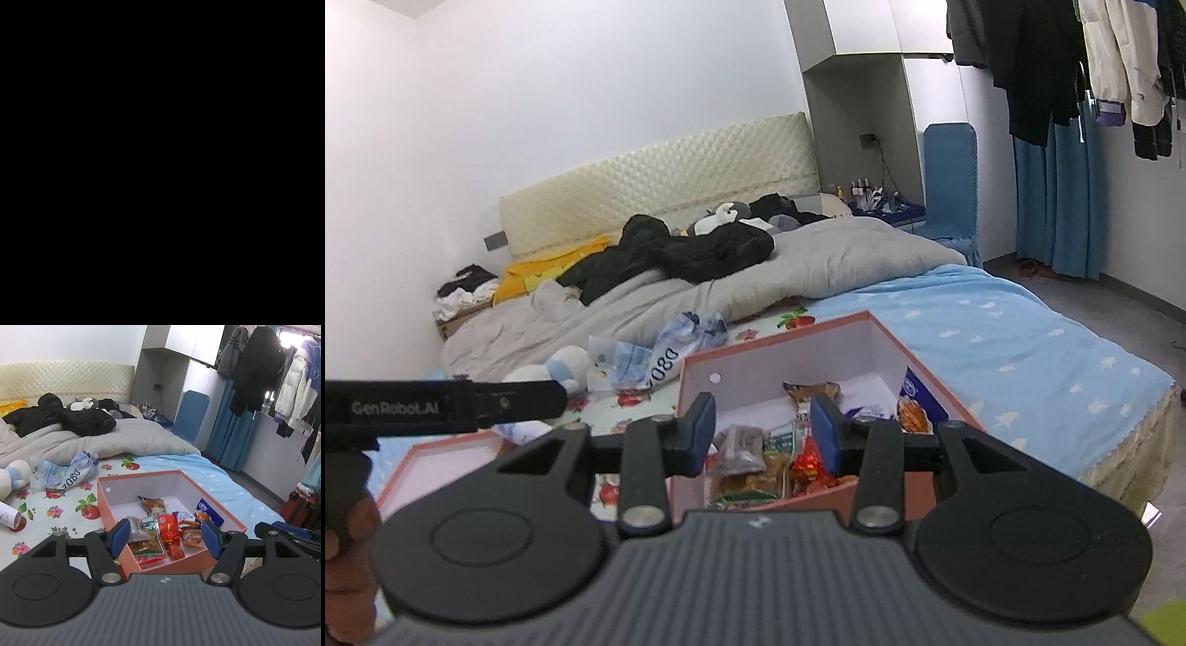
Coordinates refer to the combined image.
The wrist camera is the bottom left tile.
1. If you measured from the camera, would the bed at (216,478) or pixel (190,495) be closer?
pixel (190,495)
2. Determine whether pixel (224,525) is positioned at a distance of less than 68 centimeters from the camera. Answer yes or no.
yes
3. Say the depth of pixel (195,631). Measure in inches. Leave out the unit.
1.5
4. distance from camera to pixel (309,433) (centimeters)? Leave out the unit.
99.6
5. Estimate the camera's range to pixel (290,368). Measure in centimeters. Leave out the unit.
82.2
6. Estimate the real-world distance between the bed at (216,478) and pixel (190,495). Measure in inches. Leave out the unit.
14.7
